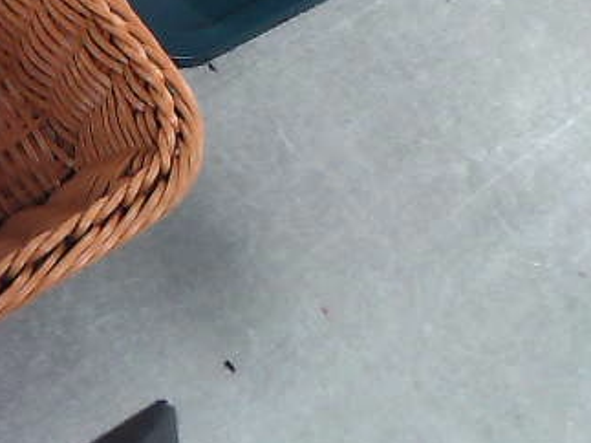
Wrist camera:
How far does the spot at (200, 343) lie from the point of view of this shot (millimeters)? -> 321 mm
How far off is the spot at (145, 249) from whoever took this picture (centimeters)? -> 32.5 cm
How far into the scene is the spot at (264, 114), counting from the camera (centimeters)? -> 35.1 cm
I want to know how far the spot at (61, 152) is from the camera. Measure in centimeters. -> 31.7 cm
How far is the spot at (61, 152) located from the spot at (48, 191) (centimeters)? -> 1.5 cm
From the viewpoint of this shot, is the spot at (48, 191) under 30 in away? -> Yes
